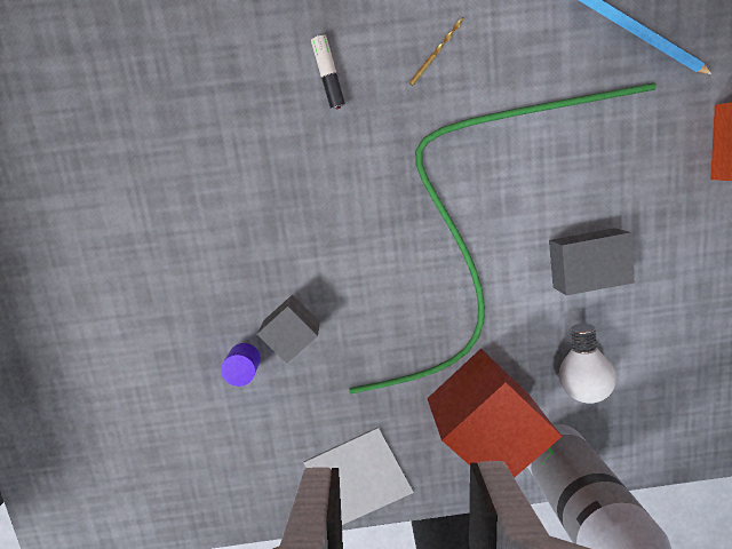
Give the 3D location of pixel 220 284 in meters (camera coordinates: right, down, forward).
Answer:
(-0.107, 0.007, 0.349)

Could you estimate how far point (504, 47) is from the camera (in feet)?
1.05

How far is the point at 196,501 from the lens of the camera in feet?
1.28

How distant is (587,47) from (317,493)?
13.23 inches

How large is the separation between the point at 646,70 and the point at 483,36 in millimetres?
117

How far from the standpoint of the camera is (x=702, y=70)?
32.4 centimetres

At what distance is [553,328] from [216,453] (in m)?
0.28

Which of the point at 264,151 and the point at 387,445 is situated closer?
the point at 264,151

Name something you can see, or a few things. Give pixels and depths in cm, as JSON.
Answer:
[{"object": "battery", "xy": [327, 71], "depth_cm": 30.9}, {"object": "cylinder", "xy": [240, 365], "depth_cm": 34.0}, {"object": "bulb", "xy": [586, 367], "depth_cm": 34.3}, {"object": "cube", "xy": [289, 328], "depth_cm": 32.8}, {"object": "bottle", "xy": [593, 498], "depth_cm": 30.9}, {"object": "block", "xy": [591, 261], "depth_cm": 33.5}]

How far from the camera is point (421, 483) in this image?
1.300 ft

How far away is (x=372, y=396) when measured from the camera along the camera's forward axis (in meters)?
0.38

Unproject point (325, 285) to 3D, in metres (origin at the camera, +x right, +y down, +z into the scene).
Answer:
(-0.030, 0.008, 0.353)

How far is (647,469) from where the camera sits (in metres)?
0.40

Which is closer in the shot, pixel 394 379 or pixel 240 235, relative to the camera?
pixel 240 235

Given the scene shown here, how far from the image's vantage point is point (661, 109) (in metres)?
0.33

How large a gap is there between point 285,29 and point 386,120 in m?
0.09

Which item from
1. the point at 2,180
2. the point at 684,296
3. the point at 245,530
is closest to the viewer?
the point at 2,180

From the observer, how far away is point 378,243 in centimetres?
34.7
